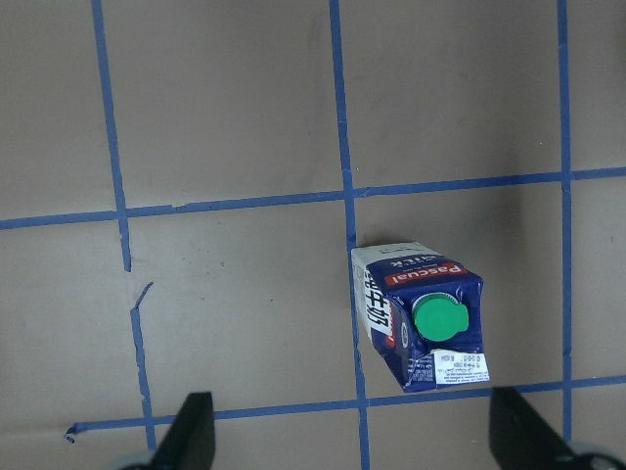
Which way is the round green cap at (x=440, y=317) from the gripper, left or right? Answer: Right
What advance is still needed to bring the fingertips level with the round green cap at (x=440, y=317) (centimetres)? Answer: 15 cm
